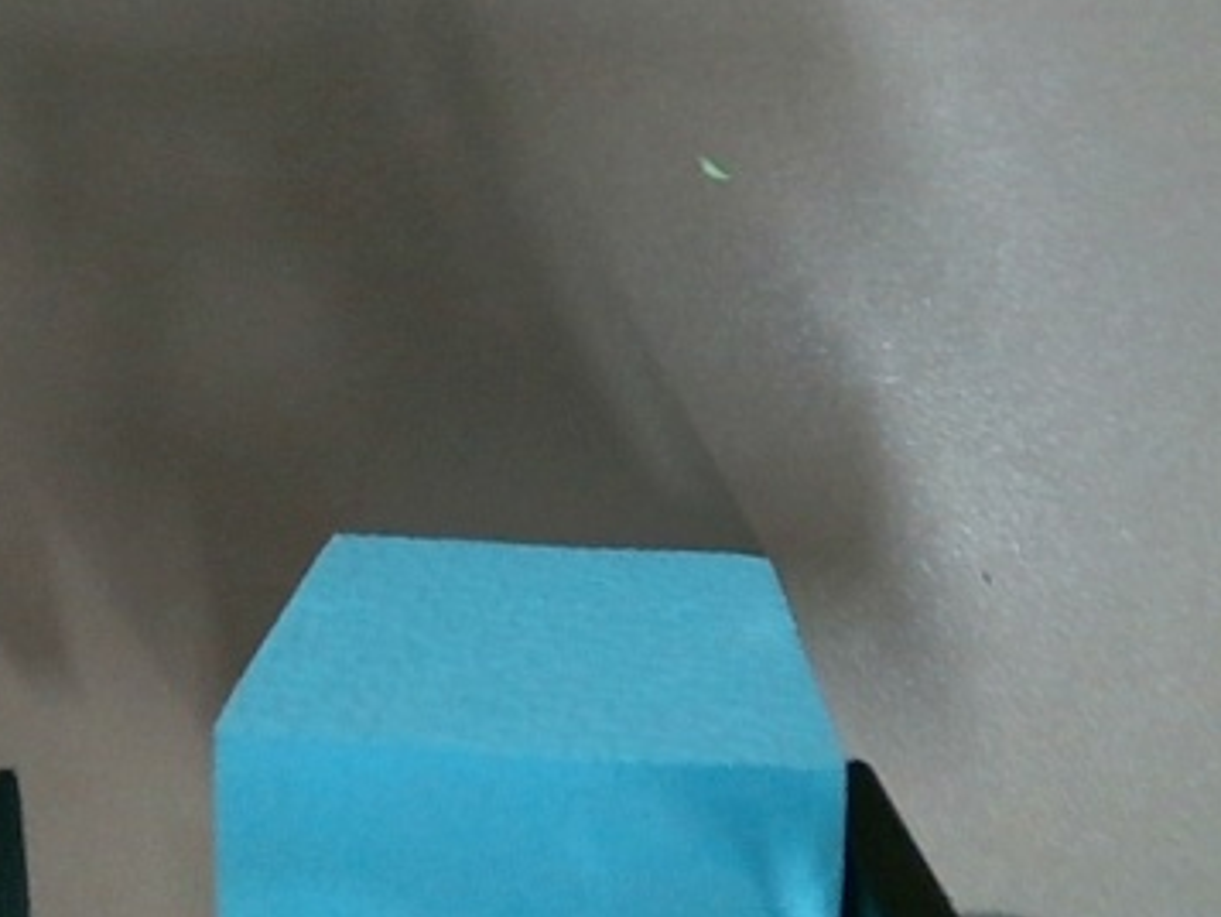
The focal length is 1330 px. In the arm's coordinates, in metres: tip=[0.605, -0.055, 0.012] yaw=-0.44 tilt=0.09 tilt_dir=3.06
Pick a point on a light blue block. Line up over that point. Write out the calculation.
Light blue block: at (531, 781)
Where the gripper would land: (416, 781)
Gap right in the picture ≈ 0.017 m
Gap up in the picture ≈ 0.023 m
Picture right, in the arm's axes = (cos(yaw), sin(yaw)) = (cos(-0.44), sin(-0.44)) = (0.905, -0.426)
Picture up, in the arm's axes = (-sin(yaw), cos(yaw)) = (0.426, 0.905)
Move = gap right * picture right + gap up * picture up = 0.017 * (0.905, -0.426) + 0.023 * (0.426, 0.905) = (0.025, 0.014) m
Target = tip + move = (0.605, -0.055) + (0.025, 0.014) = (0.630, -0.041) m
Distance to move = sqrt(0.025^2 + 0.014^2) = 0.029 m
Lined up already (within 0.02 m)? 0.029 >= 0.02, so no
